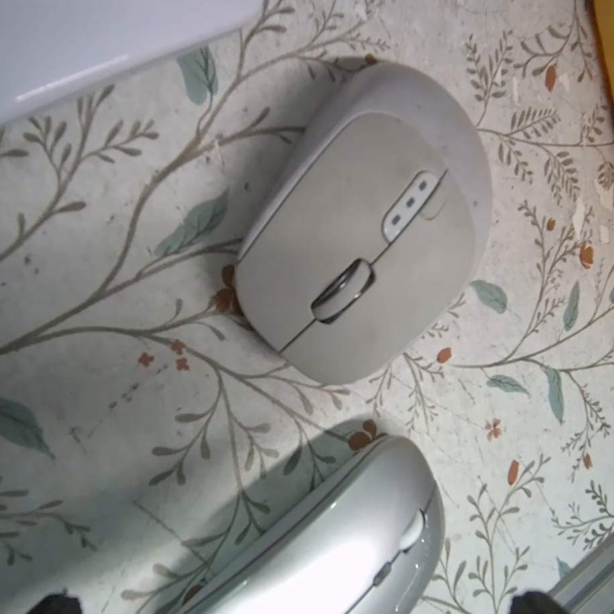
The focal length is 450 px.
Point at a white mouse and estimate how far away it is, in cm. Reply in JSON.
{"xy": [363, 248], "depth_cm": 12.0}
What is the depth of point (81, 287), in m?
0.118
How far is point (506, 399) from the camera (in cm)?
20.3
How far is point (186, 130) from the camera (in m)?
0.128
